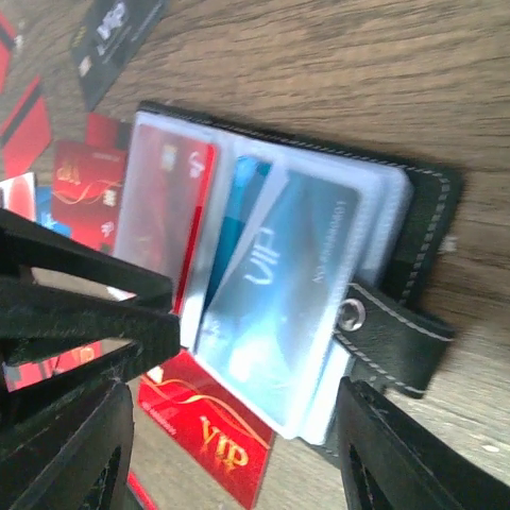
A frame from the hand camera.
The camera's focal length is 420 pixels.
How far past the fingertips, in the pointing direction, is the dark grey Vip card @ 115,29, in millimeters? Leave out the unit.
185
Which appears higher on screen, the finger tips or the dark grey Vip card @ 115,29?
the dark grey Vip card @ 115,29
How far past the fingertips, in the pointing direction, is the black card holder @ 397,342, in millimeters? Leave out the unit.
19
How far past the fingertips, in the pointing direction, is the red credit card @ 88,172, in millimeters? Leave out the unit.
176
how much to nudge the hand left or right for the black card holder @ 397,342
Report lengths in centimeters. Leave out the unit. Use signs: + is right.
4
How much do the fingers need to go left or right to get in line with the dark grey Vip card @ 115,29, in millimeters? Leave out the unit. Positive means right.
-66
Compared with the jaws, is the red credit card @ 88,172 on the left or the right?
left
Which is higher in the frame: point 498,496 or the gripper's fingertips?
the gripper's fingertips
